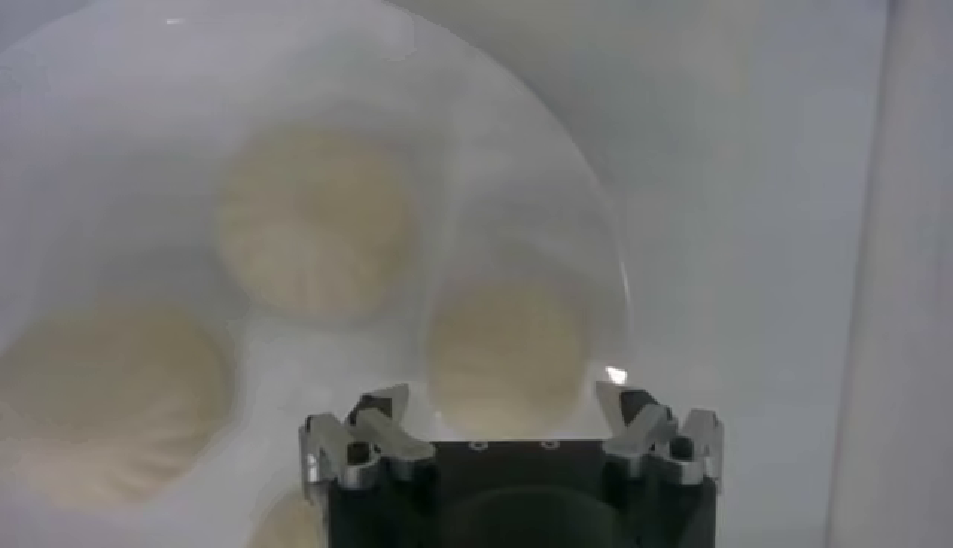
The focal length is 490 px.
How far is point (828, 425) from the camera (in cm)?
33.4
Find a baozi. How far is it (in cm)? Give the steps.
Position in the image: (507, 350)
Edge pixels: (429, 359), (585, 359)
Apparent size = 585 − 429 = 156 px
Actual size ≈ 8.3 cm
Depth = focal length × actual size ÷ apparent size = 490 × 8.3 ÷ 156 = 26.1 cm
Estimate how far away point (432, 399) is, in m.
0.262
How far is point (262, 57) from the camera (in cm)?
20.5
